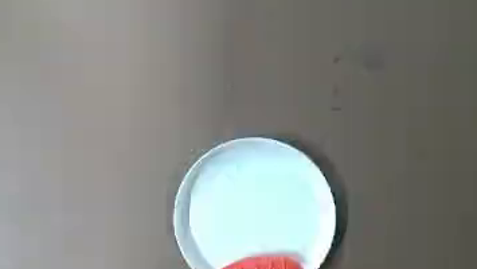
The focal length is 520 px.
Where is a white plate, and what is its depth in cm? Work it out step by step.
Pixel: (254, 198)
Endpoints: (174, 217), (335, 217)
Span in the image = 335 - 174 = 161 px
Physical span: about 18.4 cm
Distance from the camera = focal length * physical span / span in the image = 520 * 18.4 / 161 = 59.4 cm
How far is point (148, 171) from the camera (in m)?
0.623
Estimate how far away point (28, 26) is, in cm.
63.0
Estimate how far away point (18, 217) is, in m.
0.642
